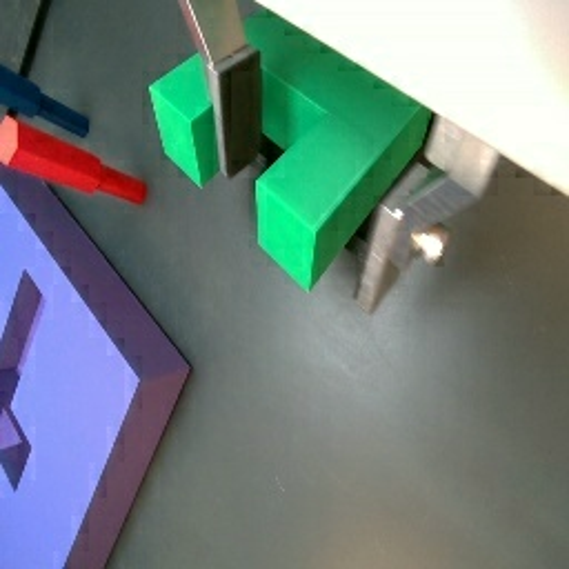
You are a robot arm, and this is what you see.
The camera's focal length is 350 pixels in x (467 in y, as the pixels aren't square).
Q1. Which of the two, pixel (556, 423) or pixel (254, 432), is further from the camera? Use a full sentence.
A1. Checking pixel (556, 423) against pixel (254, 432), the farther from the camera turns out to be pixel (254, 432).

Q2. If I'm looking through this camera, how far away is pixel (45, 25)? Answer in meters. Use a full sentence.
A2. The range from the camera to pixel (45, 25) is 0.353 m.

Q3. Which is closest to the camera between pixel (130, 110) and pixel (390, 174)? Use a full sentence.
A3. Between pixel (130, 110) and pixel (390, 174), the one that comes first in depth is pixel (390, 174).

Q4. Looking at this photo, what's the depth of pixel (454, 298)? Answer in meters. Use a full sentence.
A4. By my estimate, pixel (454, 298) is 0.192 m from the camera.

